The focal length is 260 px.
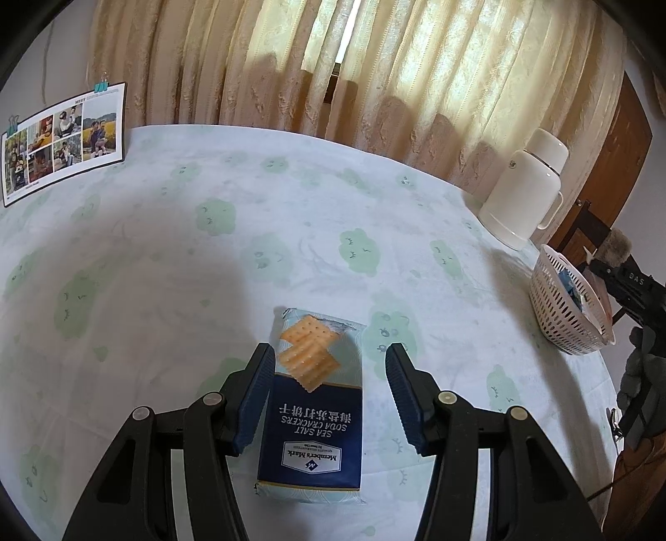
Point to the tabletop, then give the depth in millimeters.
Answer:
(166, 249), 191 millimeters

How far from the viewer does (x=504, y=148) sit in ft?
2.65

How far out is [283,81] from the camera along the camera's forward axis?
612mm

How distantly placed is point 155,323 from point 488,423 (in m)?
0.19

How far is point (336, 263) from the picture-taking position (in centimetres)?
23.5

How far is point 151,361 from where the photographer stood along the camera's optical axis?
12.7 cm

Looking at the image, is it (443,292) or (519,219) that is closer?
(443,292)

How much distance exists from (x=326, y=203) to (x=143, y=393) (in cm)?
27.8

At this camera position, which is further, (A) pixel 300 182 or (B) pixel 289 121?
(B) pixel 289 121

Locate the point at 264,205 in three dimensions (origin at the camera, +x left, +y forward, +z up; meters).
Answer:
(0.076, 0.271, 0.086)

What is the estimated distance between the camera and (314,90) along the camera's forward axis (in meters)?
0.64

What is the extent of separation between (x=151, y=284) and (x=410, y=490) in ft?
0.76

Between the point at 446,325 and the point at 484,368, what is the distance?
55mm

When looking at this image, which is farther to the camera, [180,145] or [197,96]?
[197,96]

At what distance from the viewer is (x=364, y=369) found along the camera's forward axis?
167 millimetres

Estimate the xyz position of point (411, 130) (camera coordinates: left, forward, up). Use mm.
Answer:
(-282, 765, 543)

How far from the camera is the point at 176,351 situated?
0.14m

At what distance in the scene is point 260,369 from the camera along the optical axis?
0.10 meters
